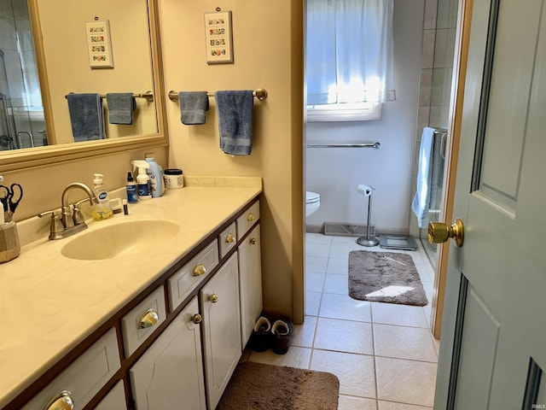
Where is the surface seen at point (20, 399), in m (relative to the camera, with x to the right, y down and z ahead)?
(-0.40, 0.31, 0.59)

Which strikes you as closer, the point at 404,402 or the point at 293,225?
the point at 404,402

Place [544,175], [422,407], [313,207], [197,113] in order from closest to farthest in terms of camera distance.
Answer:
[544,175] → [422,407] → [197,113] → [313,207]

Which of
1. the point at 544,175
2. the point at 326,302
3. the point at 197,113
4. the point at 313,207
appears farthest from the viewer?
the point at 313,207

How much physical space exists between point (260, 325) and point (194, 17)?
1.64 m

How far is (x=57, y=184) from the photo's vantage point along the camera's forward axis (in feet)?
4.49

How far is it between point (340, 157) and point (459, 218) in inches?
107

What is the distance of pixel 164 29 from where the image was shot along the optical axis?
1915mm

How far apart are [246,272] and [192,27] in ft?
4.15

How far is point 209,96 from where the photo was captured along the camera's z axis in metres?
1.94

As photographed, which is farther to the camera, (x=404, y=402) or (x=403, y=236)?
(x=403, y=236)

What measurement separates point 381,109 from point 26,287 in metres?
3.11

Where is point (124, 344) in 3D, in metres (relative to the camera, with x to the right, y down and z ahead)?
(-0.34, 0.32, 0.86)

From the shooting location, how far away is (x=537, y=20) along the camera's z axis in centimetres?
57

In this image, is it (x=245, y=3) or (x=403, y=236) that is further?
(x=403, y=236)

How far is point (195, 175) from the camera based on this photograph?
208 cm

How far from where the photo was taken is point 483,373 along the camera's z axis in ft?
2.42

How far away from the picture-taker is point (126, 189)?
1688 mm

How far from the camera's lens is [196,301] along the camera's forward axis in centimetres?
125

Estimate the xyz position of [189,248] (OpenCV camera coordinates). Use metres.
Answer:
(-0.26, 0.13, 1.14)

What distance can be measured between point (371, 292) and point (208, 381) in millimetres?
1501

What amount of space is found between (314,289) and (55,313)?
6.64 ft

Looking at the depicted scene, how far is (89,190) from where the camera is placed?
1249 millimetres
